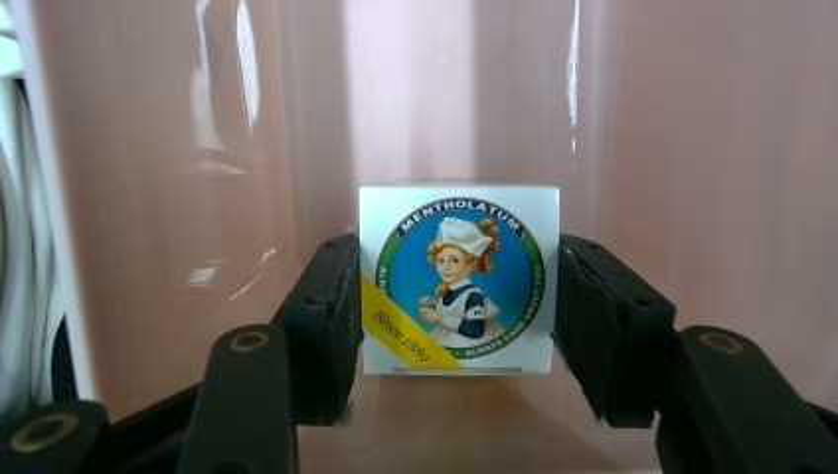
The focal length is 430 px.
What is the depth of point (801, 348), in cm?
21.7
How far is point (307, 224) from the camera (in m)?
0.201
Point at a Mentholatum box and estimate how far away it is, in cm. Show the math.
Pixel: (475, 224)
Edge pixels: (459, 184), (459, 374)
Apparent size = 374 - 184 = 190 px
Physical size ~ 4.3 cm
Distance = focal length * physical size / apparent size = 430 * 4.3 / 190 = 9.7 cm
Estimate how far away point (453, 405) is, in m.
0.223
